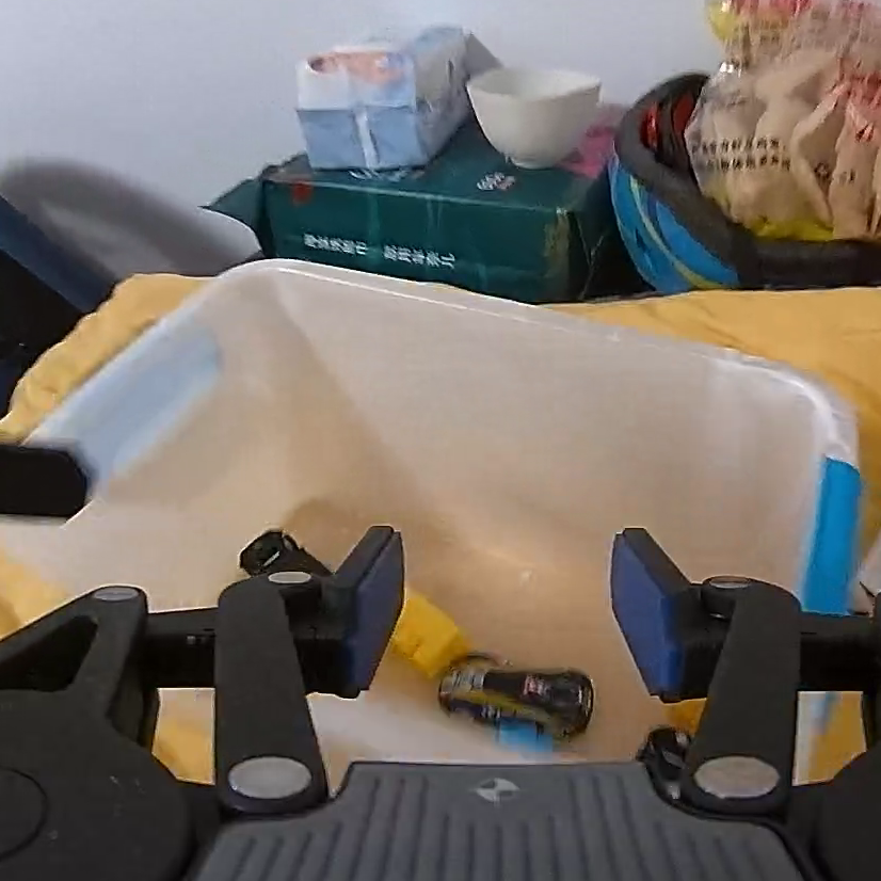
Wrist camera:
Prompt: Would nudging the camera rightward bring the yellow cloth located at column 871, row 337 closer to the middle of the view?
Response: yes

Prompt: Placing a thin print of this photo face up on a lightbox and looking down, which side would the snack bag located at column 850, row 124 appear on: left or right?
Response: right

